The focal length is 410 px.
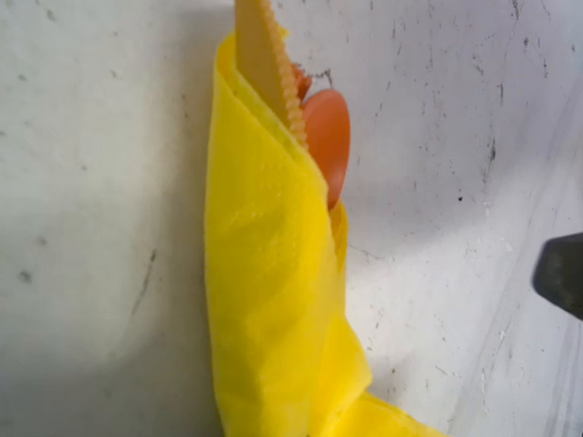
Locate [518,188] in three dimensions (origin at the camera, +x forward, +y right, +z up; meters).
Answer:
(0.262, 0.138, 0.017)

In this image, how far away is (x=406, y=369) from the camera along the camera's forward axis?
0.162 metres

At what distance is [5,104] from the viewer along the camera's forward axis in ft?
0.223

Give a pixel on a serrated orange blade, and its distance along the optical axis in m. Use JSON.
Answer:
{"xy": [261, 35], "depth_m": 0.075}

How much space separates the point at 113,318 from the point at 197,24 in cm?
6.4

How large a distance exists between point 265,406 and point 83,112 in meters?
0.062

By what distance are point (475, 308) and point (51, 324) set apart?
0.638ft

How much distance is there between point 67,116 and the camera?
7.5cm

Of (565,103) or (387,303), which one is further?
(565,103)

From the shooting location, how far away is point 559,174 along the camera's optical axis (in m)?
0.335

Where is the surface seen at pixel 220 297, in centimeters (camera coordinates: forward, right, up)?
(7.8, -1.4, -1.4)

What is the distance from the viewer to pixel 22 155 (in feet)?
0.229

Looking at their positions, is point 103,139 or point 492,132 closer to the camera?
point 103,139

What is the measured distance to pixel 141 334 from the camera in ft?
0.282

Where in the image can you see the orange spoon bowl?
(327,136)

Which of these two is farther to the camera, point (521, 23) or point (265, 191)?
point (521, 23)

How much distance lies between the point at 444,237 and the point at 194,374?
13.2 centimetres

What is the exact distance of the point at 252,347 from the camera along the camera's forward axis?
0.076 metres

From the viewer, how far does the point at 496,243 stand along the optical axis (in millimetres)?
234
